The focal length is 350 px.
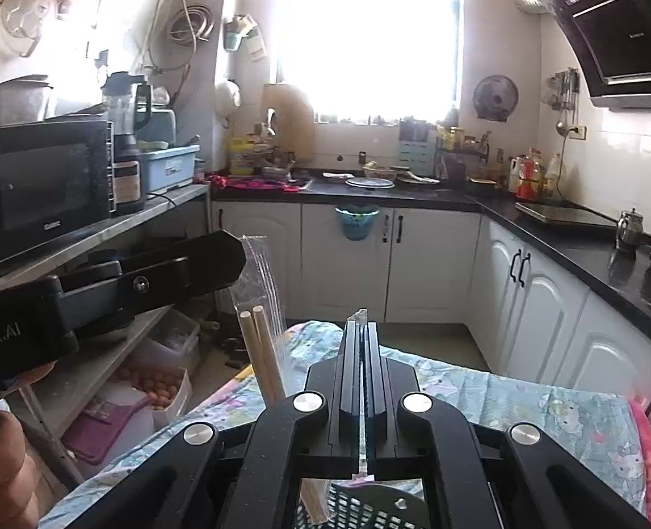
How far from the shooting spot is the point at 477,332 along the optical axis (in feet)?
4.931

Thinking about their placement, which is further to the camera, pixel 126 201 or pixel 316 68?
pixel 316 68

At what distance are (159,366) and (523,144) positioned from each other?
7.167 feet

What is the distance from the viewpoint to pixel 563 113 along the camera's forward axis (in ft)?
4.789

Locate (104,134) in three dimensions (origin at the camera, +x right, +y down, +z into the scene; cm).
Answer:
(-56.1, -31.1, 69.9)

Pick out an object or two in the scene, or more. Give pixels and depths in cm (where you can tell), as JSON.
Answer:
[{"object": "clear plastic wrapper", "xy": [259, 266]}, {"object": "black perforated basket", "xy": [381, 516], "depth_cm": 27.4}, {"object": "microwave", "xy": [51, 193]}]

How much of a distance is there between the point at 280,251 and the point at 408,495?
1399 mm

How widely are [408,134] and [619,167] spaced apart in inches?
46.51

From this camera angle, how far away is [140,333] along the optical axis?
0.983 meters

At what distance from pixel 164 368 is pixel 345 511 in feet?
3.337

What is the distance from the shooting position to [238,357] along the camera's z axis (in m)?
1.550

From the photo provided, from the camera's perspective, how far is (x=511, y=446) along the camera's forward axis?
0.198 ft

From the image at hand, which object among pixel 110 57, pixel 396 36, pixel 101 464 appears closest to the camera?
pixel 101 464

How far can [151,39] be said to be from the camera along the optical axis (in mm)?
1269

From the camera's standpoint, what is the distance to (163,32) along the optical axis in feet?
4.396

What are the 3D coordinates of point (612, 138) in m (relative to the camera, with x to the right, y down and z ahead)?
(1.273, -0.558, 1.088)

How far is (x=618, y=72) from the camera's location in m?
0.845

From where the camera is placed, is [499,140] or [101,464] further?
[499,140]
